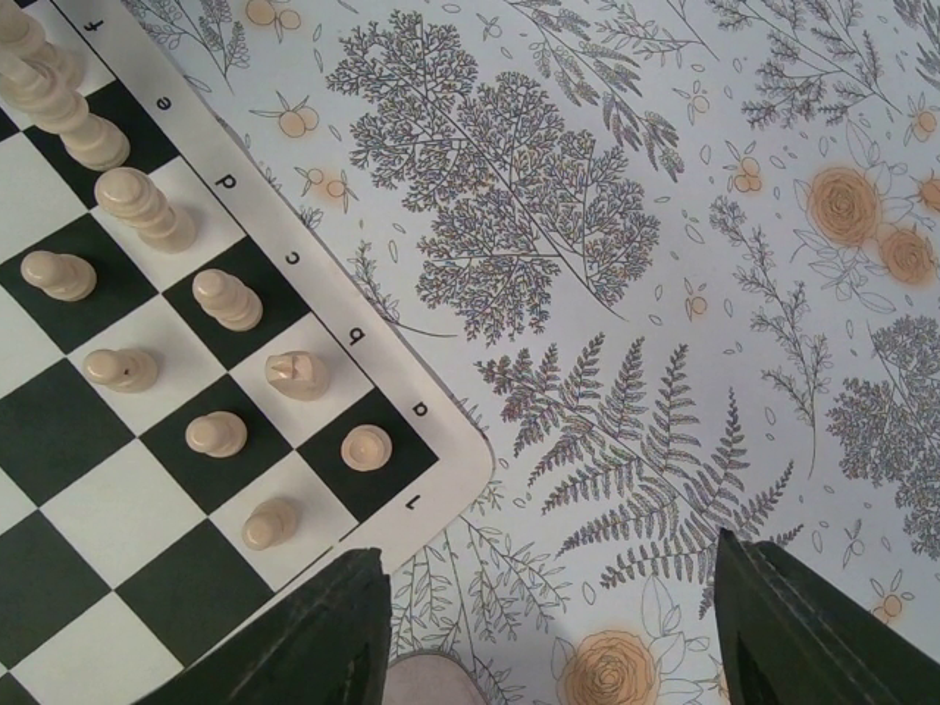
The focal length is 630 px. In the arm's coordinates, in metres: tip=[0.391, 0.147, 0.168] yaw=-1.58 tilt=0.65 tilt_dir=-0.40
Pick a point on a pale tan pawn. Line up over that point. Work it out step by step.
Pale tan pawn: at (55, 272)
Where the gripper would land: (461, 505)
Gap right in the picture ~ -0.136 m
Gap up in the picture ~ 0.079 m
Picture right, in the arm's axes = (cos(yaw), sin(yaw)) = (cos(-1.58), sin(-1.58)) = (-0.009, -1.000)
Picture up, in the arm's axes = (-sin(yaw), cos(yaw)) = (1.000, -0.009)
Move = gap right * picture right + gap up * picture up = -0.136 * (-0.009, -1.000) + 0.079 * (1.000, -0.009) = (0.080, 0.135) m
Goal = tip + move = (0.391, 0.147) + (0.080, 0.135) = (0.471, 0.282) m
Distance to move = sqrt(0.080**2 + 0.135**2) = 0.157 m
Lined up before moving (within 0.02 m)? 0.157 >= 0.02, so no
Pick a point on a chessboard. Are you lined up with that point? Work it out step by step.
Chessboard: at (99, 572)
Where the gripper would land: (461, 505)
Gap right in the picture ~ -0.123 m
Gap up in the picture ~ -0.020 m
Picture right, in the arm's axes = (cos(yaw), sin(yaw)) = (cos(-1.58), sin(-1.58)) = (-0.009, -1.000)
Picture up, in the arm's axes = (-sin(yaw), cos(yaw)) = (1.000, -0.009)
Move = gap right * picture right + gap up * picture up = -0.123 * (-0.009, -1.000) + (-0.020) * (1.000, -0.009) = (-0.019, 0.123) m
Goal = tip + move = (0.391, 0.147) + (-0.019, 0.123) = (0.372, 0.270) m
Distance to move = sqrt((-0.019)**2 + 0.123**2) = 0.124 m
Lined up (within 0.02 m)? 0.124 >= 0.02, so no
